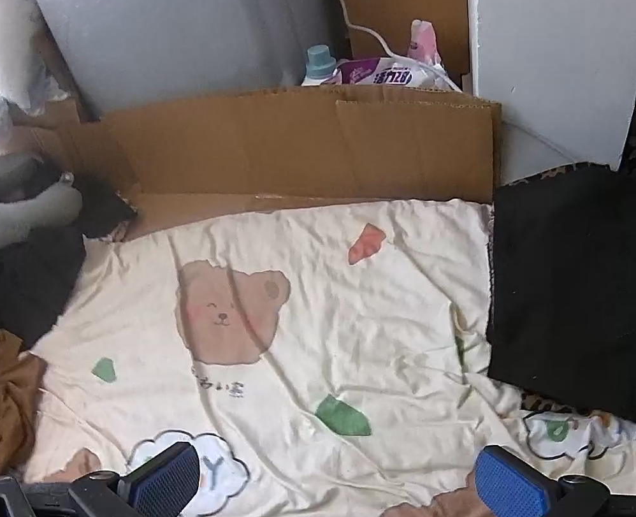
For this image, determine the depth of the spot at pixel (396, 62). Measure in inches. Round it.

27

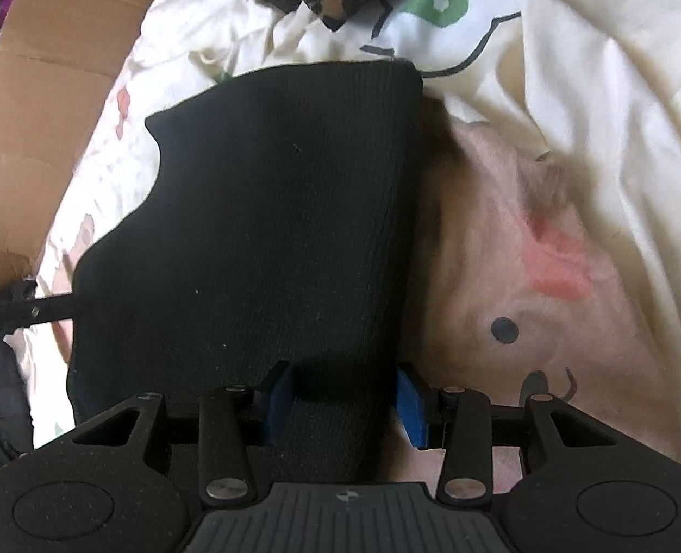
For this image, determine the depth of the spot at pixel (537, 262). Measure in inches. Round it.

5

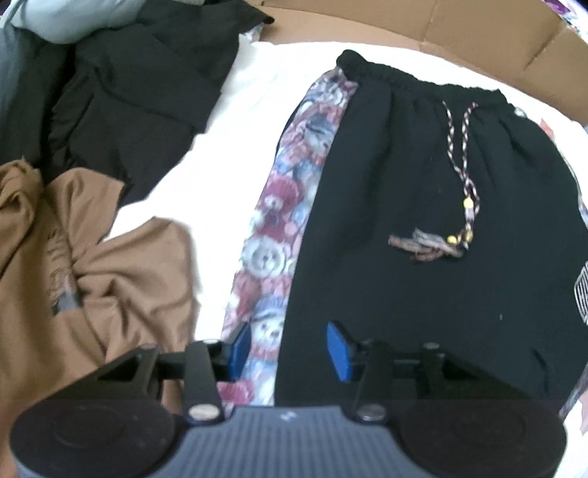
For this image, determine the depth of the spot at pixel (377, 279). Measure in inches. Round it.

8

